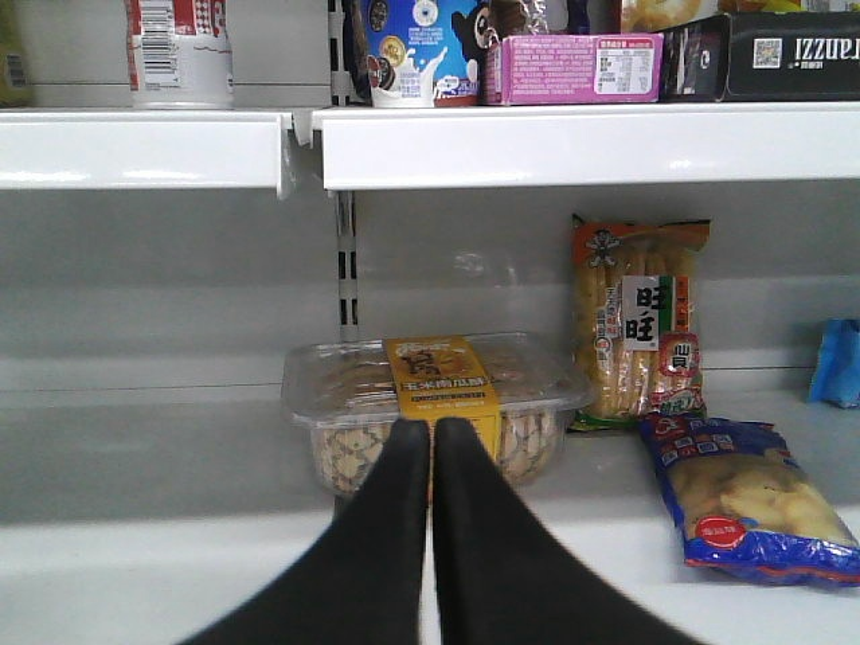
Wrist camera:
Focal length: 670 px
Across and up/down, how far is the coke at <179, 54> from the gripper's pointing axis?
You'd move 12.6 centimetres left and 6.6 centimetres up.
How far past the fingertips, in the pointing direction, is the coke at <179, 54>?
Something like 26.4 centimetres.
